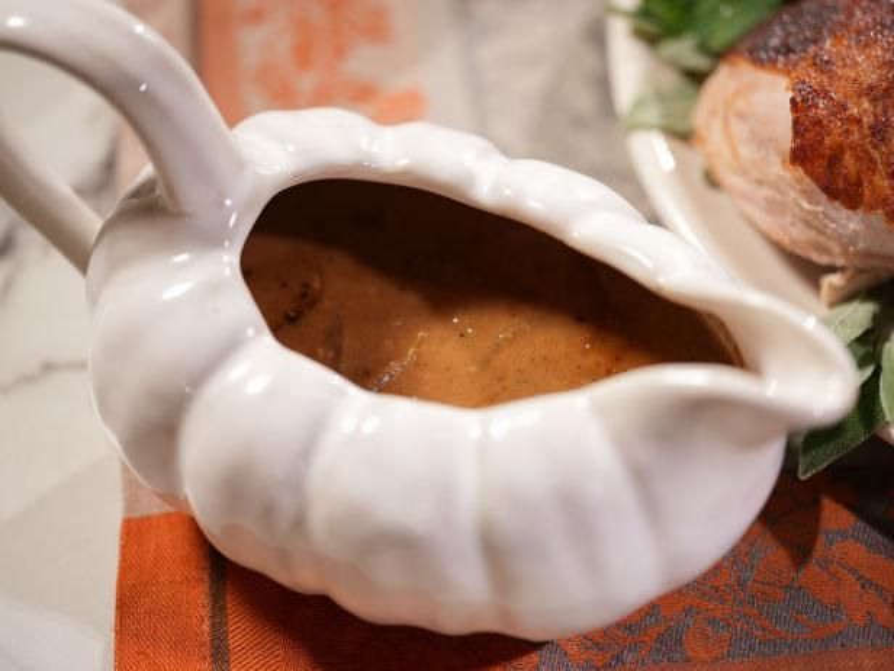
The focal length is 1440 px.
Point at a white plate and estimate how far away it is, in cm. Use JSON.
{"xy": [697, 196], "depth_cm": 45.3}
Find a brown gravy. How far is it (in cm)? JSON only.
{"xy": [452, 298], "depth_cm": 36.3}
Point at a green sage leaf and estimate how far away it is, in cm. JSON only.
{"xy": [842, 432], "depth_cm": 38.1}
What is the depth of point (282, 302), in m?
0.356
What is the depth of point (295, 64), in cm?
51.4
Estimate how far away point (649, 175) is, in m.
0.452
